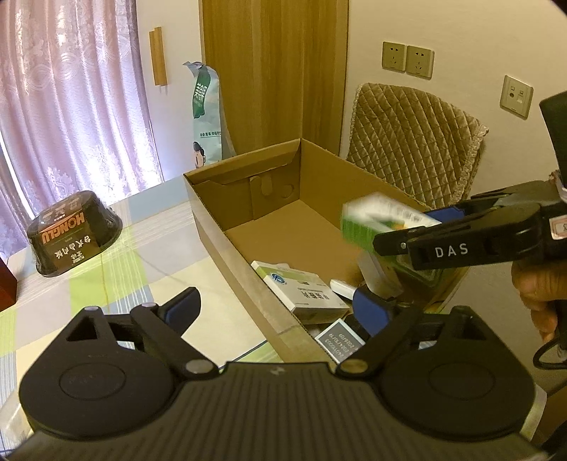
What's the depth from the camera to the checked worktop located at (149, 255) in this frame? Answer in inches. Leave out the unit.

15.9

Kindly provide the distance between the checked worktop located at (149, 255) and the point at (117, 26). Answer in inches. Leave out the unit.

46.0

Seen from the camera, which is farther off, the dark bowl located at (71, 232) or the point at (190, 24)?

point at (190, 24)

